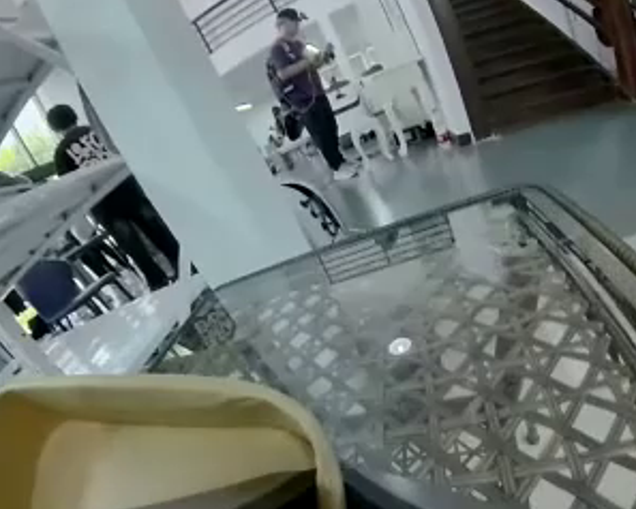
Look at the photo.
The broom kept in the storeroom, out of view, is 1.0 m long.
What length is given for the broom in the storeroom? 1.0 m
Which is more close to camera, the point at (245,232) or the point at (467,33)? The point at (245,232)
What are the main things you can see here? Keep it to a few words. Glass-topped table, two people, chairs, pillar, stairs, yellowish object
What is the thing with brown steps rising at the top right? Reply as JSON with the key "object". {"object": "staircase"}
How far back from the point at (517,43) is the point at (365,63) along the optical axis? No need to be exact. Don't use digits. Two hundred eighty-two centimetres
The point at (185,187) is further than the container at (116,463) by how much? No need to be exact. Don't use digits. Sixty-two centimetres
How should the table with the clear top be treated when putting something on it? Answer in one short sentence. Set things down gently so the glass doesn't scratch or crack.
